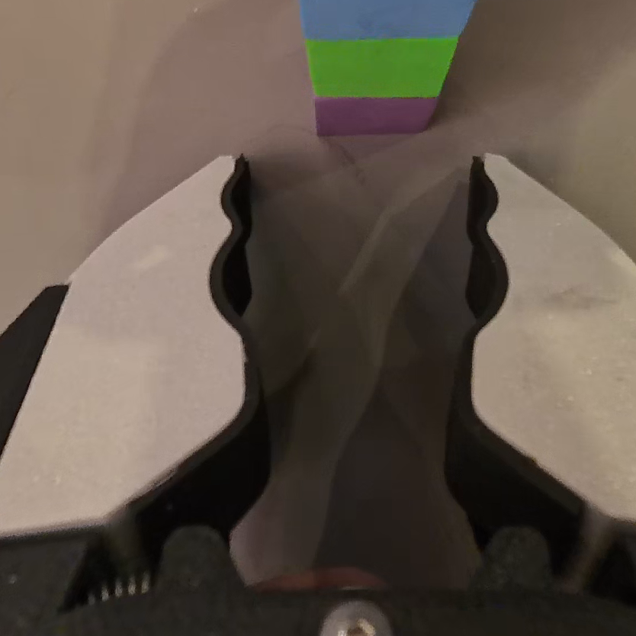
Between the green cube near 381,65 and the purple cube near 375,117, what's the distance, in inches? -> 1.1 inches.
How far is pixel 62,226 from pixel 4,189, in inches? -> 0.7 inches.
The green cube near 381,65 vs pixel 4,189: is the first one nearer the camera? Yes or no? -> Yes.
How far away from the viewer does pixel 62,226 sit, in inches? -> 5.7 inches.
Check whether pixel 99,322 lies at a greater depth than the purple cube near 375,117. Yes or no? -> No.
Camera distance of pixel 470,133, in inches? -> 5.5 inches.
